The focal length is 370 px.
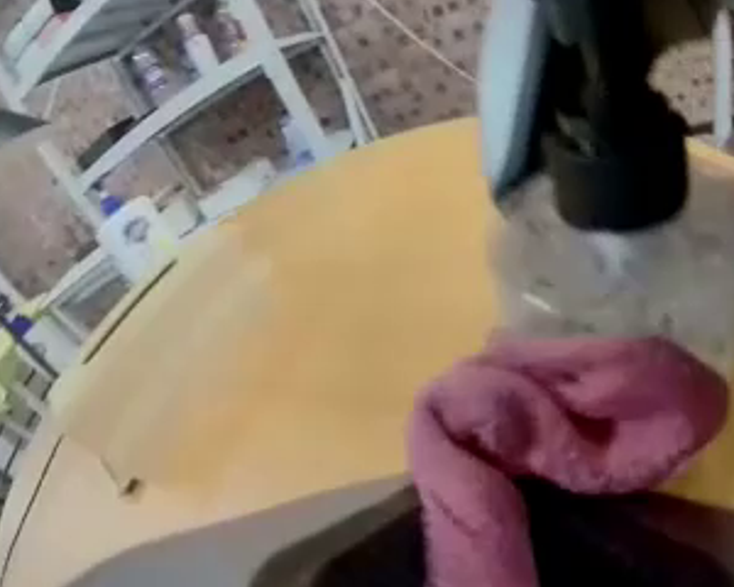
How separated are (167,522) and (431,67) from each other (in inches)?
60.88

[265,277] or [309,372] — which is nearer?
[309,372]

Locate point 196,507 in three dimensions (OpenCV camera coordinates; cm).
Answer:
(-12.1, 14.2, 23.2)

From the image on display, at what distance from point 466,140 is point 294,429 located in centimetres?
39.8

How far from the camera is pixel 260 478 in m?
0.22

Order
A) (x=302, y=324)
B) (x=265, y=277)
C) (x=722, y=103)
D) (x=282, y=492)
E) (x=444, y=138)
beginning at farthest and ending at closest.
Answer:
(x=722, y=103) → (x=444, y=138) → (x=265, y=277) → (x=302, y=324) → (x=282, y=492)

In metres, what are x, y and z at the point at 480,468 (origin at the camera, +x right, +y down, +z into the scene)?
(0.026, 0.043, 0.081)

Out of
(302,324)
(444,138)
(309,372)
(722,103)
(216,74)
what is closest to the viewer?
(309,372)

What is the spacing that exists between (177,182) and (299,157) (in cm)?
102.6

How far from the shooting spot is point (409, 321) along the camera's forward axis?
0.25 meters

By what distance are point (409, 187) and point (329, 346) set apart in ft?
0.74

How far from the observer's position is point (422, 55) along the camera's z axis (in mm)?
1280

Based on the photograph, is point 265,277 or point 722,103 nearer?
point 265,277

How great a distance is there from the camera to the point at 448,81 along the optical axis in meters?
1.33

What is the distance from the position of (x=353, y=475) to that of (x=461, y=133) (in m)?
0.46

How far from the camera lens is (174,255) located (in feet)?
1.22

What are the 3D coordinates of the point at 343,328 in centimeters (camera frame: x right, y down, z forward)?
(-1.8, 2.7, 28.5)

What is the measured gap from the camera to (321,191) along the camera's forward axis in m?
0.56

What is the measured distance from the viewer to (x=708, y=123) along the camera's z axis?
115.6 cm

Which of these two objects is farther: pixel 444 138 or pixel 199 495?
pixel 444 138

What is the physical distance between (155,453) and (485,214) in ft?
1.11

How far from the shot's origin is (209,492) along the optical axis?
235 millimetres

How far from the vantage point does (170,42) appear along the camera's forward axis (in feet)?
4.43
